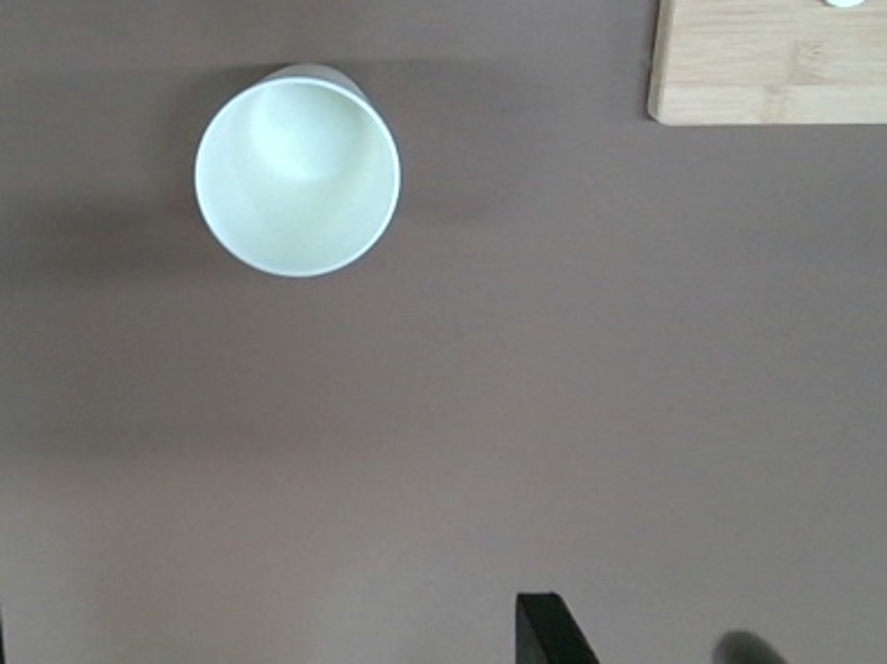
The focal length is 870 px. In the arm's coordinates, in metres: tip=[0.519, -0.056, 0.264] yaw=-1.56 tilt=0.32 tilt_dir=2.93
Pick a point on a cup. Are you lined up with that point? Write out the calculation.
Cup: pixel (298, 165)
Where the gripper would land: (321, 210)
Offset right in the picture ≈ -0.012 m
Offset up in the picture ≈ 0.009 m
Picture right, in the arm's axes = (cos(yaw), sin(yaw)) = (cos(-1.56), sin(-1.56)) = (0.011, -1.000)
Picture up, in the arm's axes = (-sin(yaw), cos(yaw)) = (1.000, 0.011)
Move = offset right × picture right + offset up × picture up = -0.012 × (0.011, -1.000) + 0.009 × (1.000, 0.011) = (0.009, 0.012) m
Goal = tip + move = (0.519, -0.056) + (0.009, 0.012) = (0.528, -0.044) m
Length of the move = √(0.009² + 0.012²) = 0.015 m
Lined up (within 0.02 m)? 0.015 < 0.02, so yes
